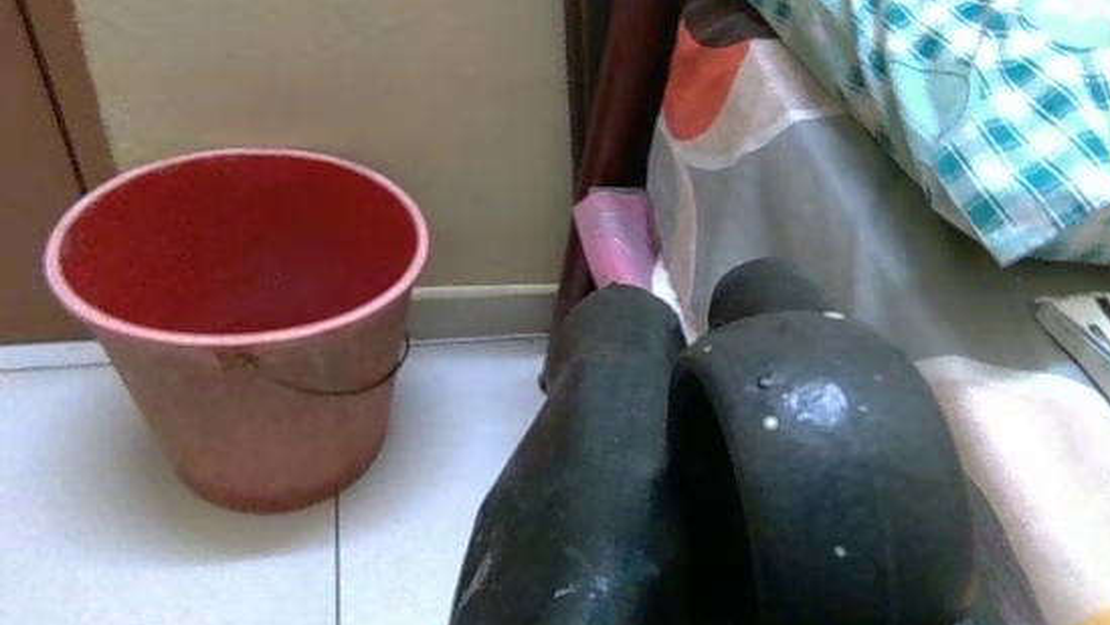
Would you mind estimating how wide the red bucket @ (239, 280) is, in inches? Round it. 11
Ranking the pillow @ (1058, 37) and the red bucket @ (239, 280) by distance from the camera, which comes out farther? red bucket
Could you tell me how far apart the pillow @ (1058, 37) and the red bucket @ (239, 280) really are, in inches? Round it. 31
